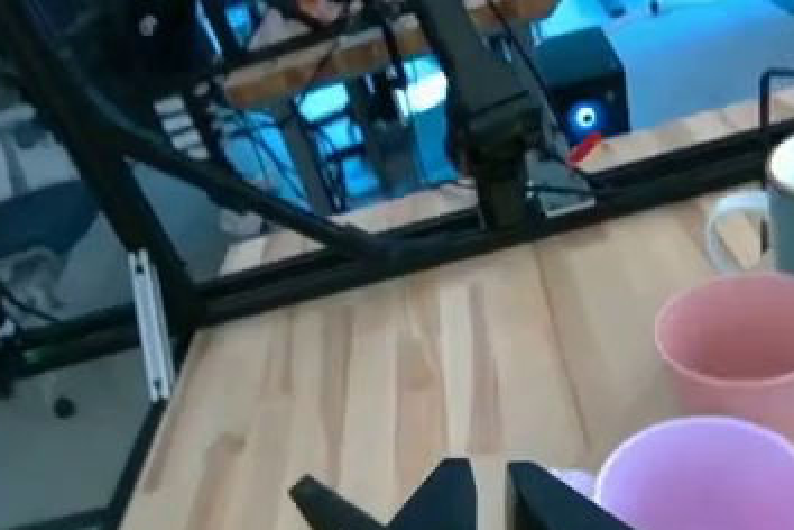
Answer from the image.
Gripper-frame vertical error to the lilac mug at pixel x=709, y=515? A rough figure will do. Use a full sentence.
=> The up/down offset of the lilac mug at pixel x=709, y=515 from the tool axis, in the tool frame, is 14 centimeters down.
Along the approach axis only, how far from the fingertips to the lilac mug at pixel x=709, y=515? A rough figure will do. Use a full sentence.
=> The remaining forward travel before the fingers are even with the lilac mug at pixel x=709, y=515 is 21 centimeters.
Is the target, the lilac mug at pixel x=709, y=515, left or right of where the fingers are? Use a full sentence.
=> Relative to my fingers, the lilac mug at pixel x=709, y=515 is on my right.
